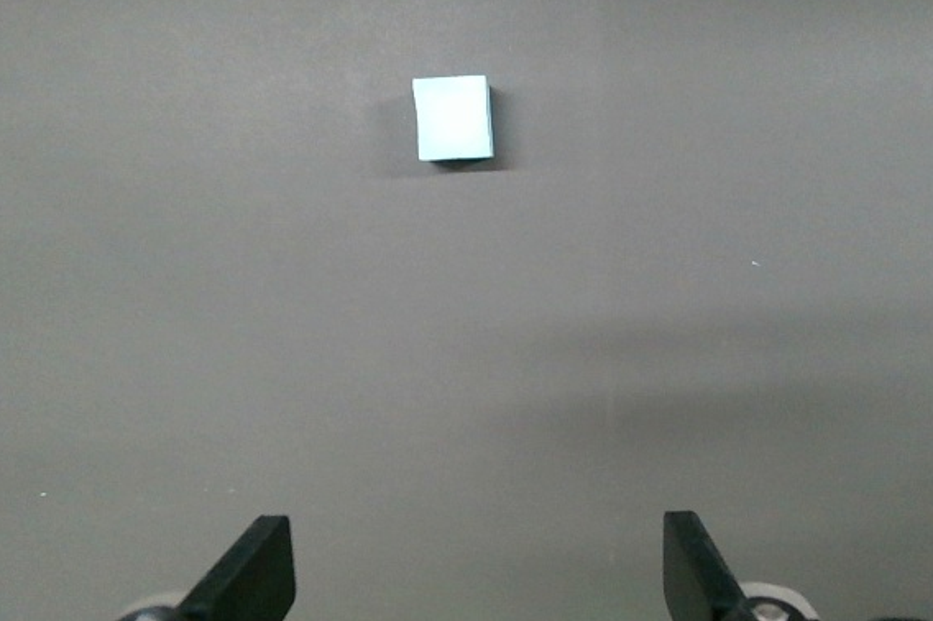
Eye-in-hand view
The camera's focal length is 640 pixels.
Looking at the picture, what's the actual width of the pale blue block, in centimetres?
5.7 cm.
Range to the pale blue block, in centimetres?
49.7 cm.
